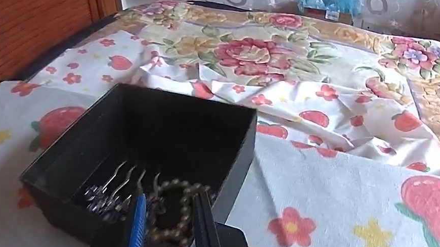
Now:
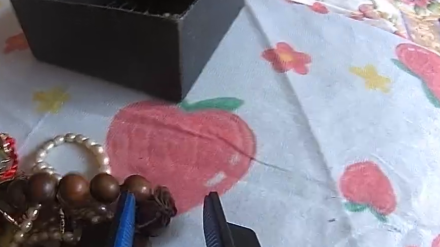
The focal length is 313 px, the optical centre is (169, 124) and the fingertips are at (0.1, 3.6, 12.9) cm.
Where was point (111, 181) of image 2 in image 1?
out of view
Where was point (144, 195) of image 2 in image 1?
out of view
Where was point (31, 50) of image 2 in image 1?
[44, 214]
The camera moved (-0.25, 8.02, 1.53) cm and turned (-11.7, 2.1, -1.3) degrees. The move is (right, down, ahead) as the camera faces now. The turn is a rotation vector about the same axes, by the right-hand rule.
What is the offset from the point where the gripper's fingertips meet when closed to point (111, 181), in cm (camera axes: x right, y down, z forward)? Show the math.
Same point in image 1: out of view, so can't triangulate
Depth by eye ≈ 12.9 cm
Right of the camera = (x - centre x) * depth / focal length = (111 - 169) * 12.9 / 313 = -2.4 cm
Down from the camera = (y - centre y) * depth / focal length = (181 - 124) * 12.9 / 313 = 2.3 cm
From the fingertips = (right, down, depth) - fingertips = (-2.4, 2.3, 12.9) - (0.1, 3.6, 12.9) = (-2.5, -1.3, 0.0) cm
Between the fingers? maybe
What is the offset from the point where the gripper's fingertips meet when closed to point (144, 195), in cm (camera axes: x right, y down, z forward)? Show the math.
Same point in image 1: out of view, so can't triangulate
Depth by eye ≈ 13.0 cm
Right of the camera = (x - centre x) * depth / focal length = (144 - 169) * 13.0 / 313 = -1.0 cm
Down from the camera = (y - centre y) * depth / focal length = (195 - 124) * 13.0 / 313 = 2.9 cm
From the fingertips = (right, down, depth) - fingertips = (-1.0, 2.9, 13.0) - (0.1, 3.6, 12.9) = (-1.1, -0.7, 0.1) cm
Between the fingers? yes
